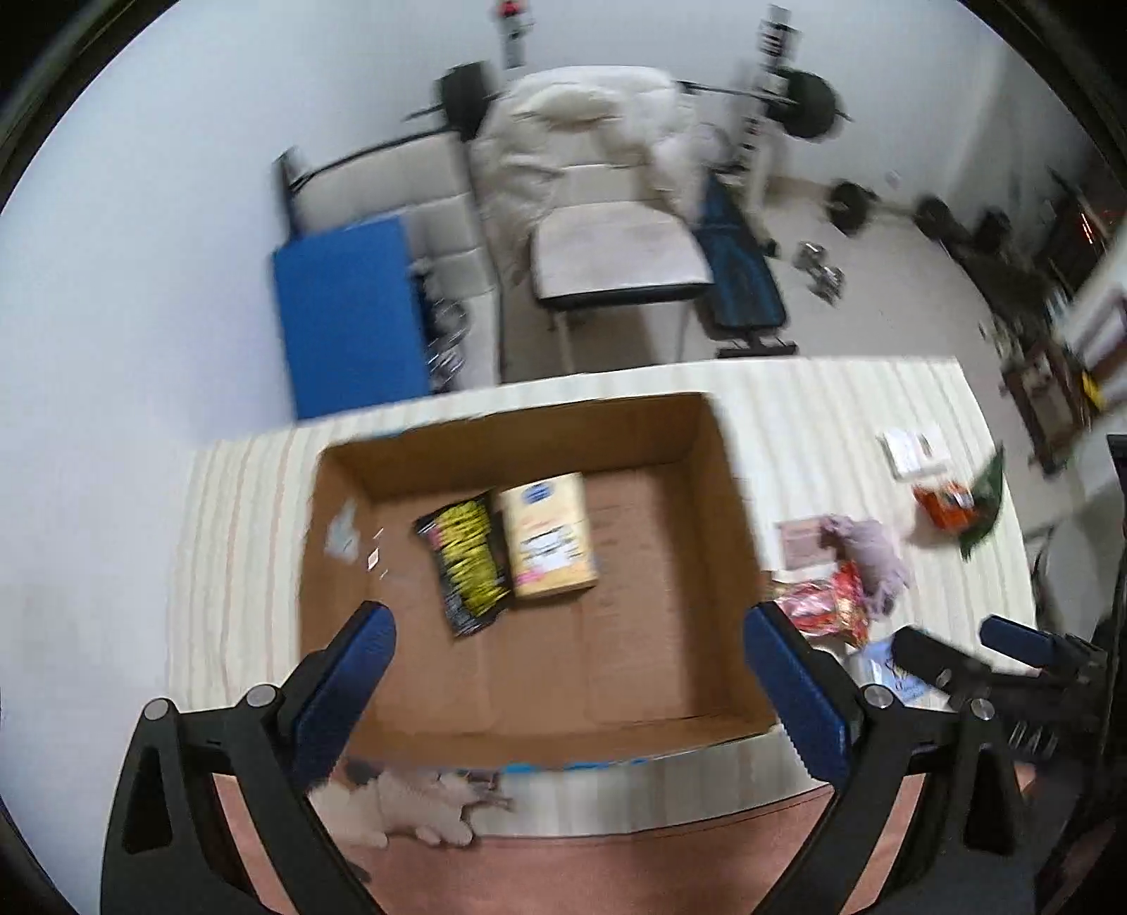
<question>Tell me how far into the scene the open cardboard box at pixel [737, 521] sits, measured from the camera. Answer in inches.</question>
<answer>11.9</answer>
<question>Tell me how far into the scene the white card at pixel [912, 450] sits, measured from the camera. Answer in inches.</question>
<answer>16.0</answer>
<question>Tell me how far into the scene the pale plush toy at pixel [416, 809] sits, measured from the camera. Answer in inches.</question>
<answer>12.2</answer>
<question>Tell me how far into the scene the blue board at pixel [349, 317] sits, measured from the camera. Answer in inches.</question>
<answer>29.1</answer>
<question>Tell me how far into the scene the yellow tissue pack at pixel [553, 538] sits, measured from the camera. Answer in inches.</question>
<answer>14.0</answer>
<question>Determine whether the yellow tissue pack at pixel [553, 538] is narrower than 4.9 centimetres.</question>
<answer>No.</answer>
